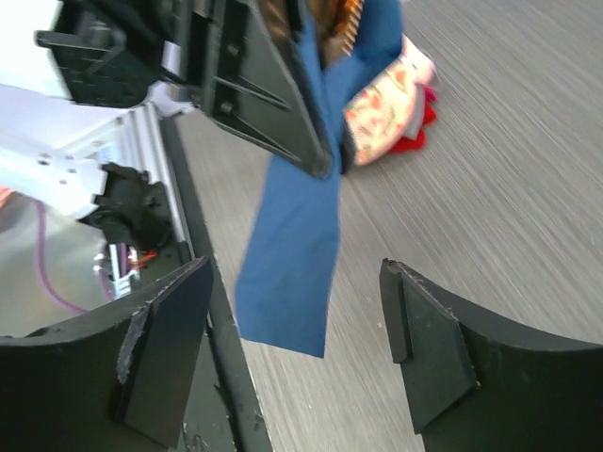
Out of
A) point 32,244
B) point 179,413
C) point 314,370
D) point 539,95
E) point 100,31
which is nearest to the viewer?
point 179,413

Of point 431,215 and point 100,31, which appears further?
point 431,215

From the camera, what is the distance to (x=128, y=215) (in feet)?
1.535

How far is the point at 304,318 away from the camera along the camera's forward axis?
0.191 m

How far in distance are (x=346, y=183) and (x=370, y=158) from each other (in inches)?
2.11

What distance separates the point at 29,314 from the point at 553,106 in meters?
0.849

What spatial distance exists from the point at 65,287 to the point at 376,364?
0.504 m

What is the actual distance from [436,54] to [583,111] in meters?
0.230

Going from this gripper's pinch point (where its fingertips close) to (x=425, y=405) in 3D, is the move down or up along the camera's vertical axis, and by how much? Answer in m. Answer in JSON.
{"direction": "down", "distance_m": 0.032}

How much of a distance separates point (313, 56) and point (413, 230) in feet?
1.150

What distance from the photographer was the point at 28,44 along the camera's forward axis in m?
0.250

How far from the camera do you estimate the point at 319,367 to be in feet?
1.447

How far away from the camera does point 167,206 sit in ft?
1.956

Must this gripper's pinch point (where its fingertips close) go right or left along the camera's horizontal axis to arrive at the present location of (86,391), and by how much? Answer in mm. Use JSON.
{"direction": "left", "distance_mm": 36}

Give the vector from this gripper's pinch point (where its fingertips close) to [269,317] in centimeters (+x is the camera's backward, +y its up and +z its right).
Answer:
(-5.7, -3.4, -1.6)

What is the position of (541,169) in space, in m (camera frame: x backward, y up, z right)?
(-0.471, 0.072, 0.307)

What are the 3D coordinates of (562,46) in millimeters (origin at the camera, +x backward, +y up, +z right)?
(-539, 265, 384)

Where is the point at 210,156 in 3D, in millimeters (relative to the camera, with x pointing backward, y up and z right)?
(-633, 118, -159)

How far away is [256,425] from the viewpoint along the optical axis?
436mm

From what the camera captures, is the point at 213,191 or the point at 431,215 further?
the point at 213,191

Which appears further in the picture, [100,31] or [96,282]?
[96,282]

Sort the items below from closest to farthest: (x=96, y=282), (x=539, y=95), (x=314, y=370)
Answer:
(x=314, y=370)
(x=539, y=95)
(x=96, y=282)

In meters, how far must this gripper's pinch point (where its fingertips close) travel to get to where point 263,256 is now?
0.065

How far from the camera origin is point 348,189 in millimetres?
533

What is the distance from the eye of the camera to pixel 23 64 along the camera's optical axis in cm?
26.1

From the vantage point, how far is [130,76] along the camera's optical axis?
269mm

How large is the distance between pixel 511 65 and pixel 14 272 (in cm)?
88.4
